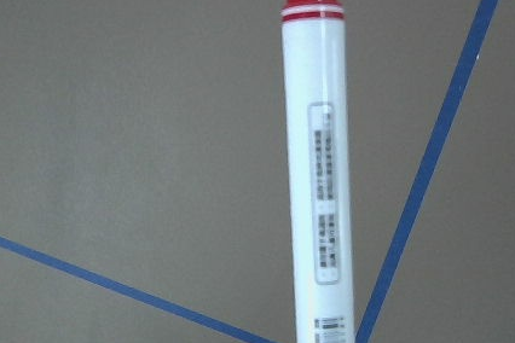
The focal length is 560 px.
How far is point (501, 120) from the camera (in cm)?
36.1
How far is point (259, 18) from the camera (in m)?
0.377
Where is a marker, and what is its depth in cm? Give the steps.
Location: (314, 23)
Edges: (291, 209), (348, 207)
Apparent span = sqrt((348 - 291)**2 + (209 - 207)**2) = 57 px
Physical span ~ 1.3 cm
Distance from the camera = focal length * physical span / apparent span = 560 * 1.3 / 57 = 12.8 cm
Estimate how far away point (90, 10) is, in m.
0.404
